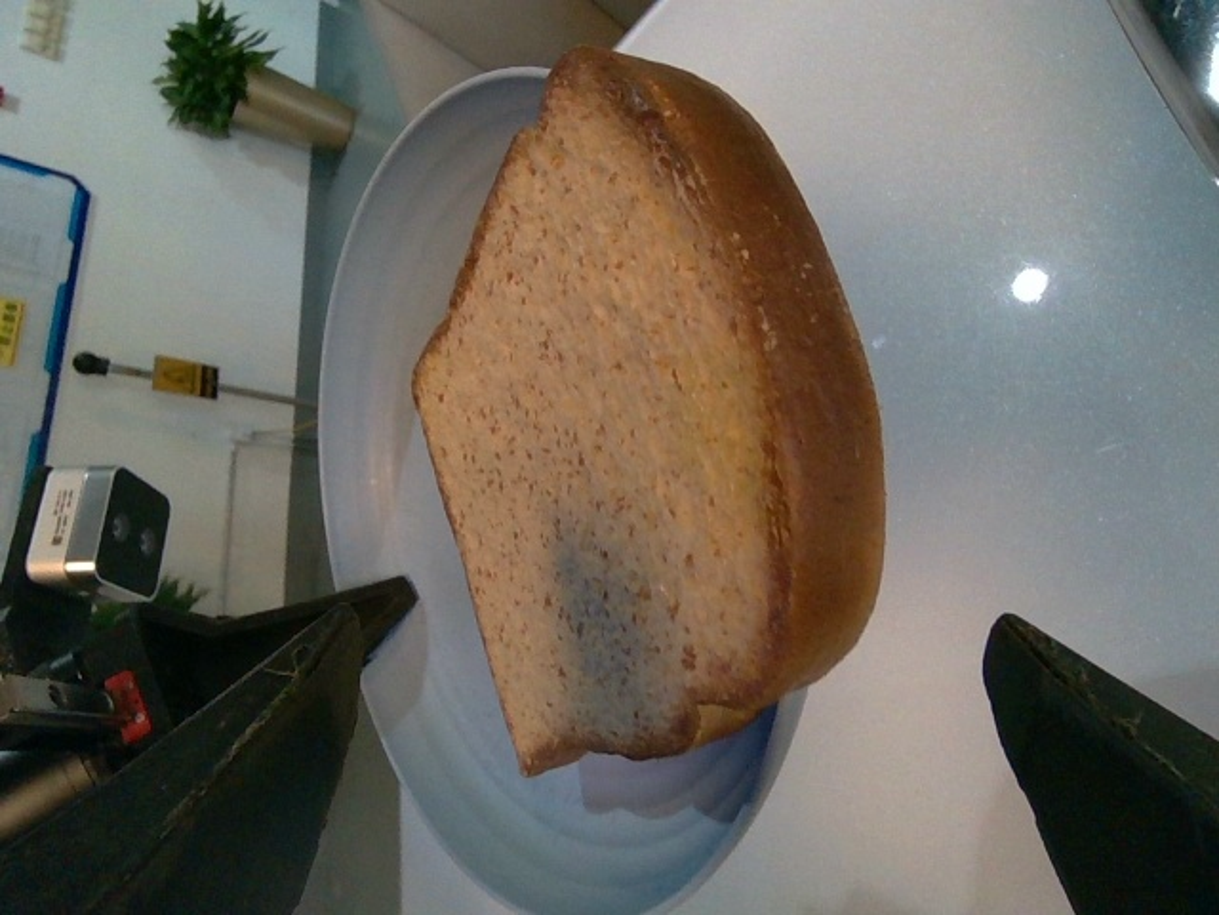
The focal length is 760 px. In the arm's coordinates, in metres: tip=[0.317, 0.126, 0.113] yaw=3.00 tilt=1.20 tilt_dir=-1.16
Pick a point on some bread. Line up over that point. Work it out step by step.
Bread: pixel (644, 395)
Spot straight below the gripper: (692, 639)
Error right in the picture ≈ 0.004 m
Error up in the picture ≈ 0.032 m
Picture right, in the arm's axes = (cos(yaw), sin(yaw)) = (cos(3.00), sin(3.00)) = (-0.990, 0.141)
Picture up, in the arm's axes = (-sin(yaw), cos(yaw)) = (-0.141, -0.990)
Move = error right × picture right + error up × picture up = 0.004 × (-0.990, 0.141) + 0.032 × (-0.141, -0.990) = (-0.008, -0.031) m
Goal = tip + move = (0.317, 0.126) + (-0.008, -0.031) = (0.309, 0.095) m
Length of the move = √((-0.008)² + (-0.031)²) = 0.032 m
Already lined up (within 0.02 m)? 0.032 ≥ 0.02, so no
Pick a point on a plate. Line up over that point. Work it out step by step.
Plate: pixel (606, 833)
Spot straight below the gripper: (692, 639)
Error right in the picture ≈ -0.082 m
Error up in the picture ≈ -0.030 m
Picture right, in the arm's axes = (cos(yaw), sin(yaw)) = (cos(3.00), sin(3.00)) = (-0.990, 0.141)
Picture up, in the arm's axes = (-sin(yaw), cos(yaw)) = (-0.141, -0.990)
Move = error right × picture right + error up × picture up = -0.082 × (-0.990, 0.141) + (-0.030) × (-0.141, -0.990) = (0.085, 0.018) m
Goal = tip + move = (0.317, 0.126) + (0.085, 0.018) = (0.402, 0.144) m
Length of the move = √(0.085² + 0.018²) = 0.087 m
Already lined up (within 0.02 m)? 0.087 ≥ 0.02, so no
